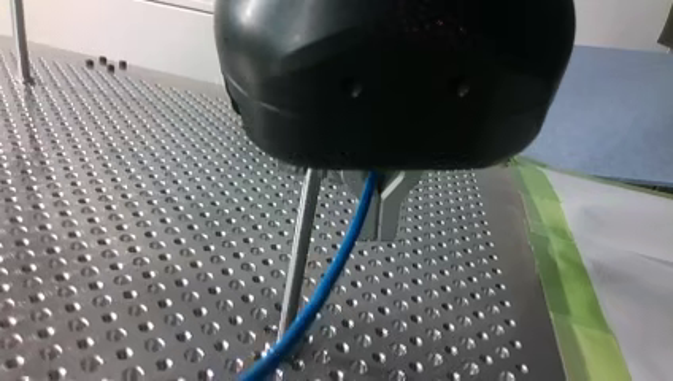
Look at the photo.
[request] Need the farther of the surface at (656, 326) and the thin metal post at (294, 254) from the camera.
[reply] The surface at (656, 326)
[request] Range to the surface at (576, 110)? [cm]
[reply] 78.4 cm
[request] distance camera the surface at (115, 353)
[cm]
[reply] 22.9 cm
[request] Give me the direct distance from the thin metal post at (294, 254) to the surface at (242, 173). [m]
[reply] 0.224 m
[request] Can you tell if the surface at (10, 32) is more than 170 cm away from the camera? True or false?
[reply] False
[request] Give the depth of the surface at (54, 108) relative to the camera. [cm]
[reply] 48.7 cm
